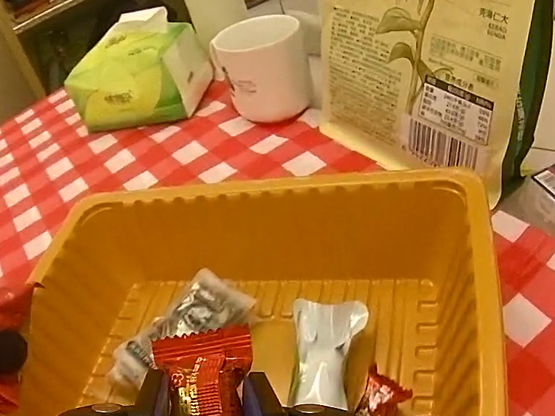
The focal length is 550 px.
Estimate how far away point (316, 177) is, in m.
0.327
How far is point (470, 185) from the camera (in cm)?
27.9
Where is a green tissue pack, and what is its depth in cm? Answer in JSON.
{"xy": [142, 75], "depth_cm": 54.5}
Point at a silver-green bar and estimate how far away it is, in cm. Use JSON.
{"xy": [324, 352], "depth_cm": 28.5}
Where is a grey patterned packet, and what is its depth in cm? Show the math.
Position in the image: (200, 305)
Edges: (113, 361), (237, 289)
Apparent span = sqrt((237 - 113)^2 + (361 - 289)^2) = 143 px
Physical span: about 8.9 cm
Distance = focal length * physical span / apparent span = 550 * 8.9 / 143 = 34.2 cm
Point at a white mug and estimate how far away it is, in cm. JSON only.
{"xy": [265, 68], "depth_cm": 46.9}
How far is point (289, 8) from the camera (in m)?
0.742
